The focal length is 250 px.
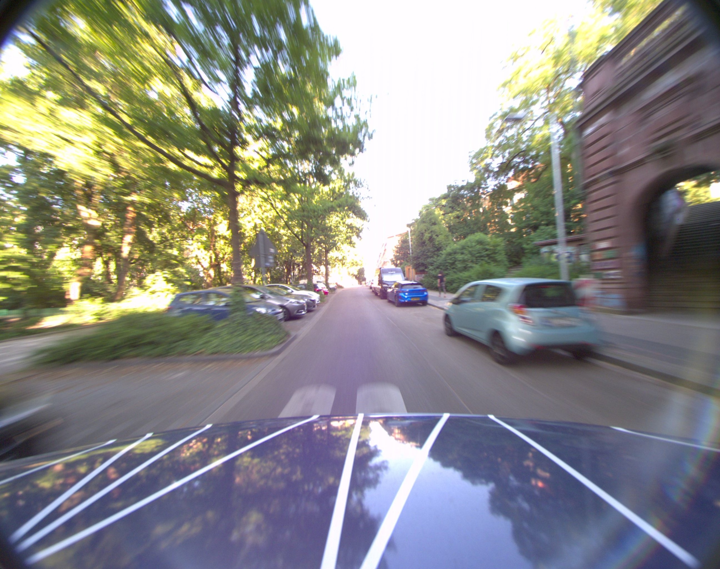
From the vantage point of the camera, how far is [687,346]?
4.86 meters

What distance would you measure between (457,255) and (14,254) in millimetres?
22920

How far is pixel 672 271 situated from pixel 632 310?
4.54 metres

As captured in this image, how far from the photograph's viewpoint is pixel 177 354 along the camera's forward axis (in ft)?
18.0

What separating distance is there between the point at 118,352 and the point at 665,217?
67.6ft

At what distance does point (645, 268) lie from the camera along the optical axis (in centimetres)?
875

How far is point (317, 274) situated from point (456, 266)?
53534 mm

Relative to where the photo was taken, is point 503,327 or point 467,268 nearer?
point 503,327

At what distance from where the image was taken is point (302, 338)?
25.6 ft

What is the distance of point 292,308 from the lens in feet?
34.6

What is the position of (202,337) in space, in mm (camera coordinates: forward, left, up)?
(6678, 4200, -1311)

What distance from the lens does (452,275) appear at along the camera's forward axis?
19765 millimetres

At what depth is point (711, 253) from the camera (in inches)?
411

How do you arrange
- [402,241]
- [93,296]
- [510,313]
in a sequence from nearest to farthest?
1. [510,313]
2. [93,296]
3. [402,241]

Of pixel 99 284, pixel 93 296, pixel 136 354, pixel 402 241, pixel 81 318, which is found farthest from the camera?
pixel 402 241

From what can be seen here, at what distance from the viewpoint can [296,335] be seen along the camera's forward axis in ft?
26.6

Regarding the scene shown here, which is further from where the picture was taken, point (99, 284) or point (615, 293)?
point (99, 284)

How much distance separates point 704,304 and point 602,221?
145 inches

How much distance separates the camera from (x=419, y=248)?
26158mm

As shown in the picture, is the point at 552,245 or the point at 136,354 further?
the point at 552,245

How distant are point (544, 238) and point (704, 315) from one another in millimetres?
12099

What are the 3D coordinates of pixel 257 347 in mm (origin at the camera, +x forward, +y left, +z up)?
(5741, 2368, -1353)

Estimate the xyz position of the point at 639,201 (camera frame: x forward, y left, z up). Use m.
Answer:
(6.84, -7.52, 2.32)
